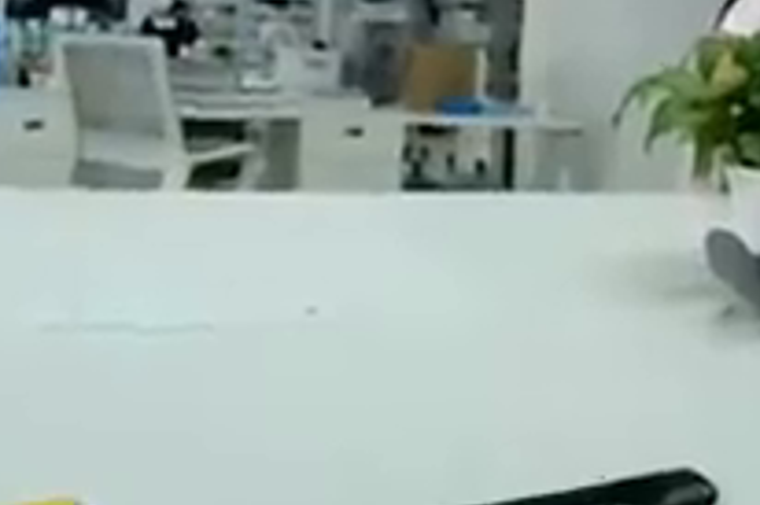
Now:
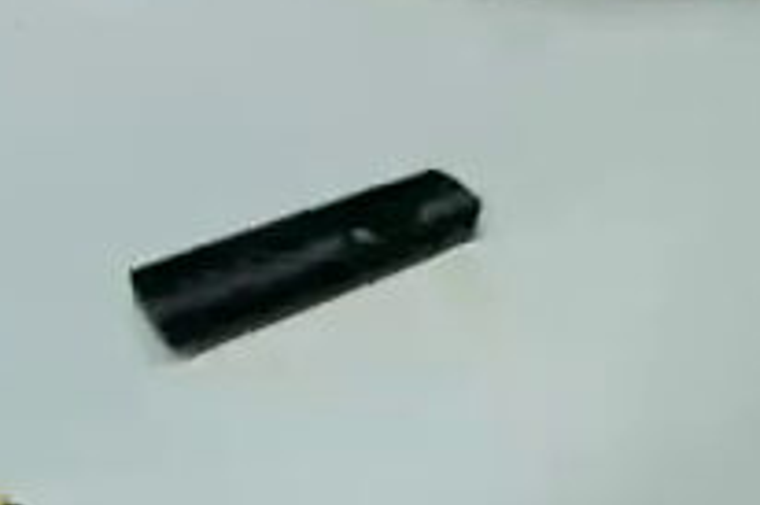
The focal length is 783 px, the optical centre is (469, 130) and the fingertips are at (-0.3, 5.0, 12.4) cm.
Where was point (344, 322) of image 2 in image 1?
out of view
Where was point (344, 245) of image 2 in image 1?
out of view
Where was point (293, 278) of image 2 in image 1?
out of view
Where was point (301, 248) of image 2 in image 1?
out of view
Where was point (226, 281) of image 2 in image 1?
out of view
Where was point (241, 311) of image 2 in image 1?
out of view
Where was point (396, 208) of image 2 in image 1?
[650, 492]
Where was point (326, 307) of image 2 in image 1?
out of view
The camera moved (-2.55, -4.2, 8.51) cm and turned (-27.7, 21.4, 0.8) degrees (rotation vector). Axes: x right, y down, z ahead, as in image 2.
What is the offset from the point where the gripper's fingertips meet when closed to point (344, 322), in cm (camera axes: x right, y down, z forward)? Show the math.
Match in image 1: out of view, so can't triangulate
Depth by eye ≈ 28.3 cm
Right of the camera ≈ -4.6 cm
Down from the camera ≈ 7.1 cm
From the fingertips = (right, down, depth) - fingertips = (-4.6, 7.1, 28.3) - (-0.3, 5.0, 12.4) = (-4.3, 2.1, 15.9) cm
Is that point where the fingertips would close? no
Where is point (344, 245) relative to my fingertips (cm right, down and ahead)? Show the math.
Match in image 1: out of view, so can't triangulate
Depth by eye ≈ 30.3 cm
Right of the camera = (x - centre x) × depth / focal length = (344 - 469) × 30.3 / 783 = -4.8 cm
Down from the camera = (y - centre y) × depth / focal length = (245 - 130) × 30.3 / 783 = 4.5 cm
From the fingertips = (right, down, depth) - fingertips = (-4.8, 4.5, 30.3) - (-0.3, 5.0, 12.4) = (-4.5, -0.5, 17.9) cm
Is that point where the fingertips would close? no
